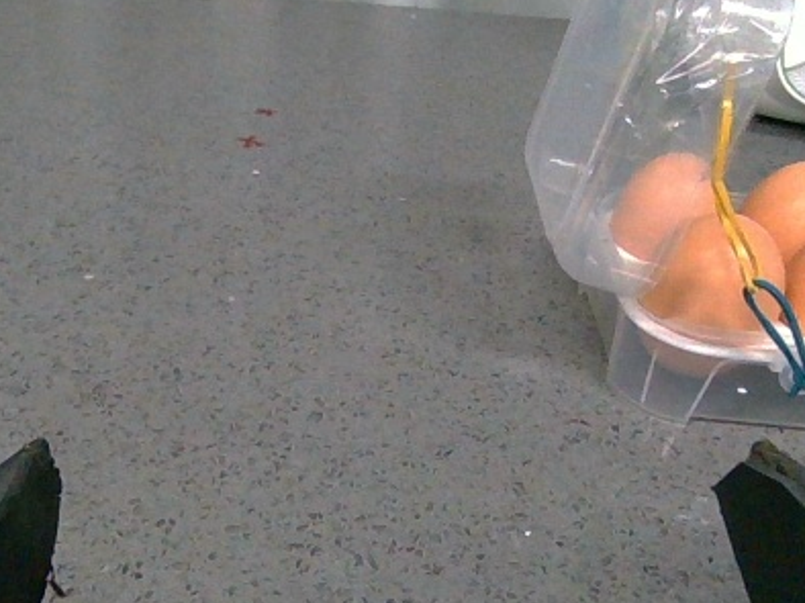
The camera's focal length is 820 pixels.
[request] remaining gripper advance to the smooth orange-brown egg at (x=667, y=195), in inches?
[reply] That'd be 5.2 in.
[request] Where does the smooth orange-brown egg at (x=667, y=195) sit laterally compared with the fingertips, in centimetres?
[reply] 8.9 cm right, roughly.
